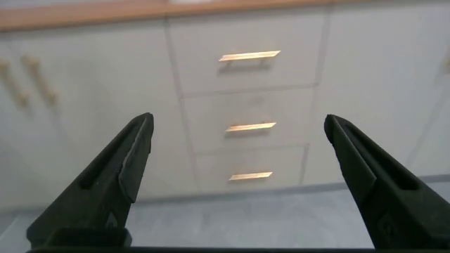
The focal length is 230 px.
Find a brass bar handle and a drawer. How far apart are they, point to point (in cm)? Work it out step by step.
Brass bar handle: at (263, 175), depth ≈ 88.6 cm
Drawer: at (209, 37), depth ≈ 57.2 cm
Difference in the image plane ≈ 45.3 cm
Depth difference = 88.6 − 57.2 = 31.4 cm
Total distance = √(difference in the image plane² + depth difference²) = √(45.3² + 31.4²) = 55.1 cm
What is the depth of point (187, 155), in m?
0.819
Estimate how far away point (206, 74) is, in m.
0.631
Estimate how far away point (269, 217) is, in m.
0.866
